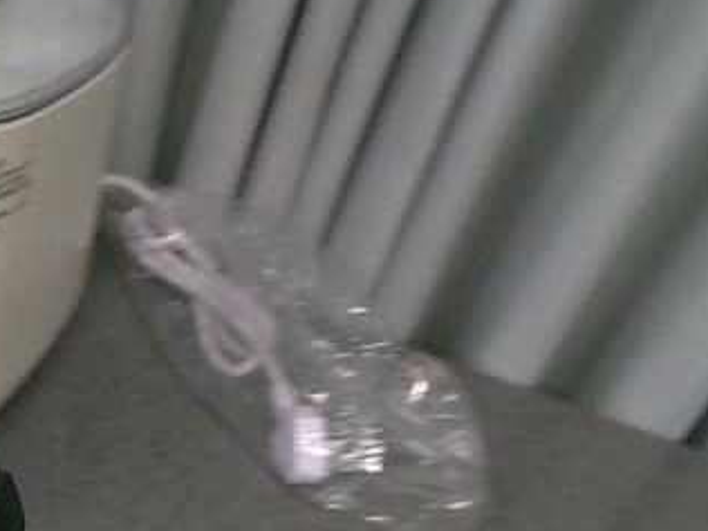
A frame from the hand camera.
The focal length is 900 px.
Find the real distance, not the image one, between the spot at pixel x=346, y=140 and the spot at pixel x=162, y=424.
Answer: ~18.8 cm
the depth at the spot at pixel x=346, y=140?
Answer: ~50.7 cm
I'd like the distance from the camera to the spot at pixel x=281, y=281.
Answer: ~55.1 cm
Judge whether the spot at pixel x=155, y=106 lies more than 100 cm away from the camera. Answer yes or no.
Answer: no
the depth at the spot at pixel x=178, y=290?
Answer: ~50.2 cm
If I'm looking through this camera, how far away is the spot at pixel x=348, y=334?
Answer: ~57.2 cm
